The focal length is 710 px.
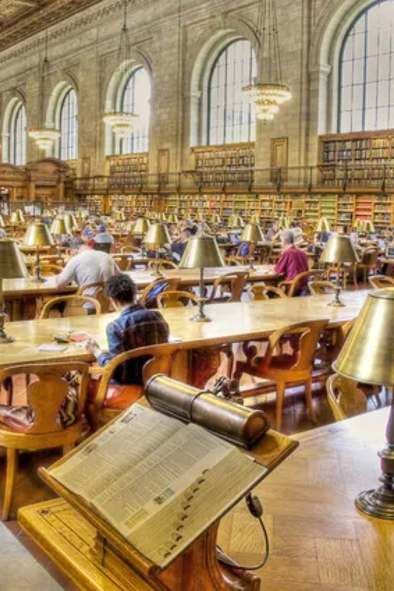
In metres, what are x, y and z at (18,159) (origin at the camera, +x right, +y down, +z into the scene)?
(-8.24, -6.28, 32.25)

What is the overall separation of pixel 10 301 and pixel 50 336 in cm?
313

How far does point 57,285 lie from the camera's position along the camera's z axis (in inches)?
272

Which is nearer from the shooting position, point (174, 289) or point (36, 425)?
point (36, 425)

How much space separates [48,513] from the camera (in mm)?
1750

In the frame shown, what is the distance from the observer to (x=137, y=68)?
79.4ft

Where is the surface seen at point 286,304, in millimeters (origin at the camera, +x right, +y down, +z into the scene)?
(758, 74, 6083)

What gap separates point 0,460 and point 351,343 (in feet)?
9.58

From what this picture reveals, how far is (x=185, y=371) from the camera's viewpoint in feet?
15.7

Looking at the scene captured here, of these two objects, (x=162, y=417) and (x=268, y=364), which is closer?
(x=162, y=417)

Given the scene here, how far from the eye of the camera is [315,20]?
17370 mm

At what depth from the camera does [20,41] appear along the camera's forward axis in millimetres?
28534

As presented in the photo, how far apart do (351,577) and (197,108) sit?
20.9m

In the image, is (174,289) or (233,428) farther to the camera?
(174,289)

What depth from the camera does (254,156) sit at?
19680 mm

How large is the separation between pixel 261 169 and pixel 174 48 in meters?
5.54

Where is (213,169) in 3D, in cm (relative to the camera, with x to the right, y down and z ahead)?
(49, -371, 2071)

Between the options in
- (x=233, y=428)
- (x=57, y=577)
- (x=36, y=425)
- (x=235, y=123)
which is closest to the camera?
(x=233, y=428)

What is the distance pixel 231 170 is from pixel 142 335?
16529 millimetres

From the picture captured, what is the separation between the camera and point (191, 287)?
369 inches

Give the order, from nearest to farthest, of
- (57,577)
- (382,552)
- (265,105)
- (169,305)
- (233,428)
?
(233,428) < (382,552) < (57,577) < (169,305) < (265,105)

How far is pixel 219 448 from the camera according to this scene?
139 cm

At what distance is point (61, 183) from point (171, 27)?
7928mm
